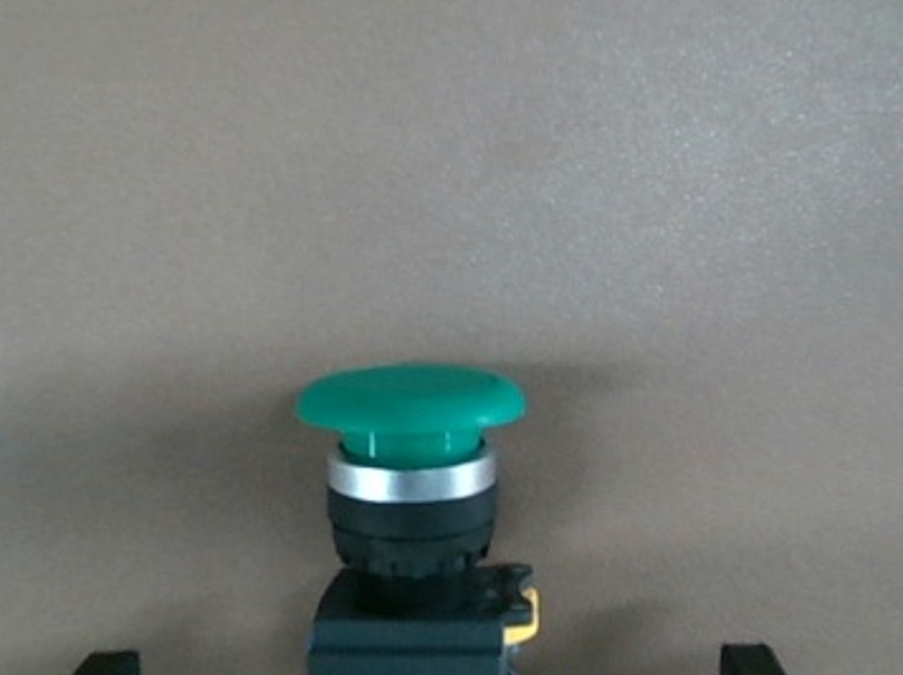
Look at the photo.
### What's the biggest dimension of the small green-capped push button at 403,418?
1.4 inches

